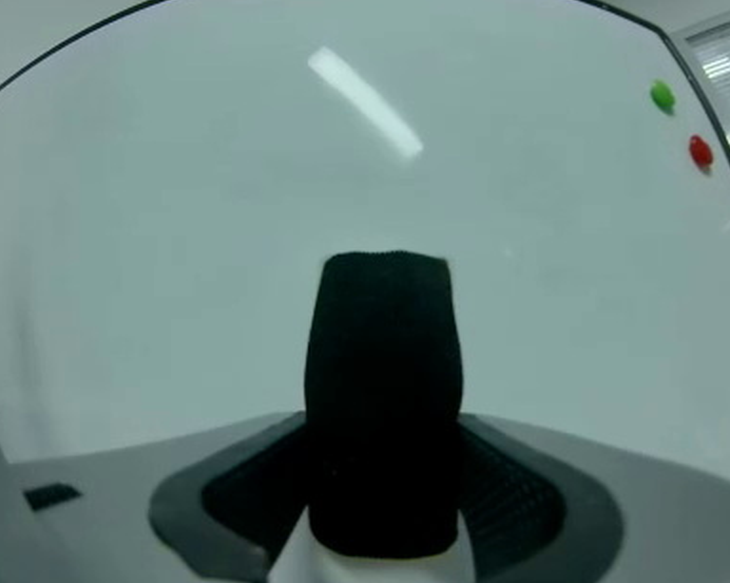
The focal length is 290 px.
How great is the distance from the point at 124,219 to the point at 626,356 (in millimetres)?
346

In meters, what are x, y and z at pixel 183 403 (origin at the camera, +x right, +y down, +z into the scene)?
(-0.110, 0.069, 0.156)

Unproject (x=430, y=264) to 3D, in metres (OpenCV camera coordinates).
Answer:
(0.023, -0.009, 0.099)

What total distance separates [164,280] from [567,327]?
247mm

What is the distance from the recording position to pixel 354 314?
0.10 metres

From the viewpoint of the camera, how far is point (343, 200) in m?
0.16

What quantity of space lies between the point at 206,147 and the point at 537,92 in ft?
0.76

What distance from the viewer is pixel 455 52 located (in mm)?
158

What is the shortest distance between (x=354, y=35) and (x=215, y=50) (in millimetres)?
120

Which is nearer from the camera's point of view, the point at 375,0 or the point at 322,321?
the point at 322,321

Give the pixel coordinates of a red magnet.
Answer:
[702, 154]

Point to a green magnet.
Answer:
(664, 97)

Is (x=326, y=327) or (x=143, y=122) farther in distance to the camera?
(x=143, y=122)

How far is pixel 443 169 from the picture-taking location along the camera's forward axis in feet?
0.51

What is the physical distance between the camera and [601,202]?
14.5 cm

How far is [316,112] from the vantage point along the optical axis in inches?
6.42

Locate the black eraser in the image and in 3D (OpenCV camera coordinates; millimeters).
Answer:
(381, 397), at (5, 33, 88)

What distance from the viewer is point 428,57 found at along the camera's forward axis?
15.8 cm

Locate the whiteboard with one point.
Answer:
(215,219)

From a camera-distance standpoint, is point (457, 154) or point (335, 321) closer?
point (335, 321)

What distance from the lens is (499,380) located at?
0.14 m
